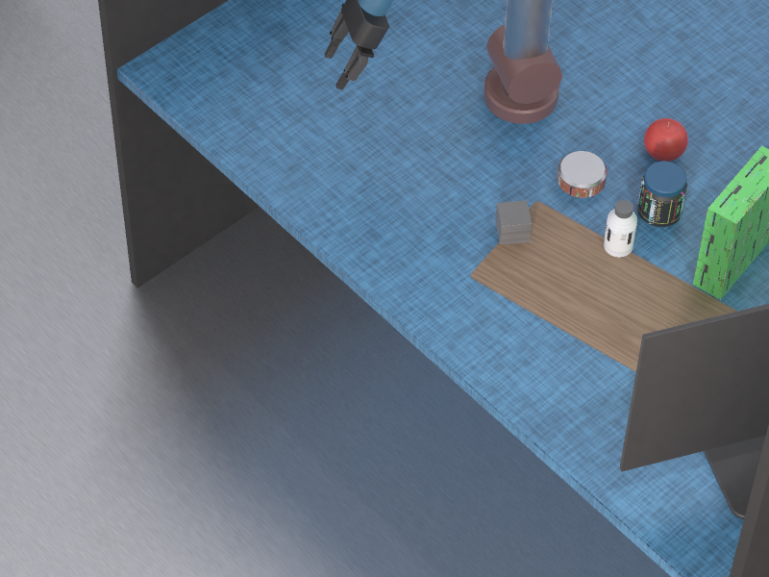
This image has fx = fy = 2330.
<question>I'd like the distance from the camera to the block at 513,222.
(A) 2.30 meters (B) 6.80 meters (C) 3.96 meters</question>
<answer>(C)</answer>
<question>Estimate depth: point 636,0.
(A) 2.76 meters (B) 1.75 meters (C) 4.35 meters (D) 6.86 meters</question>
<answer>(C)</answer>
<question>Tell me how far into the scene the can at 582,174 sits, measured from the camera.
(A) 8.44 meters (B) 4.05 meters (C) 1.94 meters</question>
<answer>(B)</answer>
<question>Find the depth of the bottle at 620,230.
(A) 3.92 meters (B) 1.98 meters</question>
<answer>(A)</answer>
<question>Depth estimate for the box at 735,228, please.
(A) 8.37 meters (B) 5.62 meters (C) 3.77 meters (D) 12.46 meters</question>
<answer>(C)</answer>
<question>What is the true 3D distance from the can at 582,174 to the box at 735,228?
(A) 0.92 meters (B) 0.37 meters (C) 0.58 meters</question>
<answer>(B)</answer>
